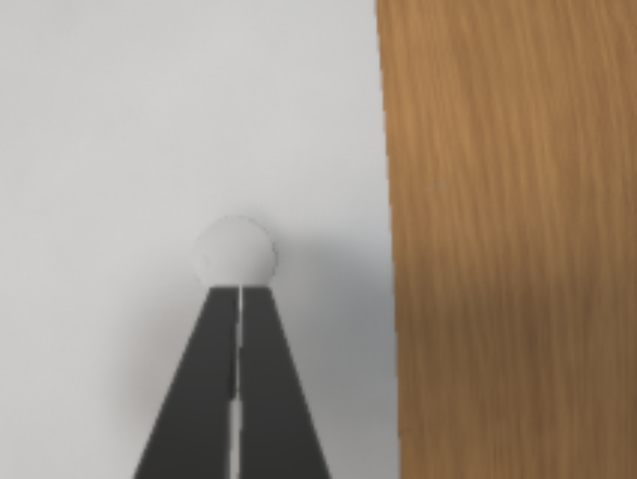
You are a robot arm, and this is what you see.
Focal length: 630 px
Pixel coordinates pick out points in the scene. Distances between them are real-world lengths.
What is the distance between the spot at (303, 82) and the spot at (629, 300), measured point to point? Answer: 4.3 inches
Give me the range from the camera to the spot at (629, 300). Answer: 6.4 inches
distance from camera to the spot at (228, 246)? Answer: 6.3 inches
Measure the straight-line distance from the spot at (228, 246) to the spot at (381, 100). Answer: 2.2 inches
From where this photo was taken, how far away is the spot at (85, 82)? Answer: 6.4 inches
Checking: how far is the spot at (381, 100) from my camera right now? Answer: 6.4 inches
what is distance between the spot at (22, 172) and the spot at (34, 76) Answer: 1.1 inches
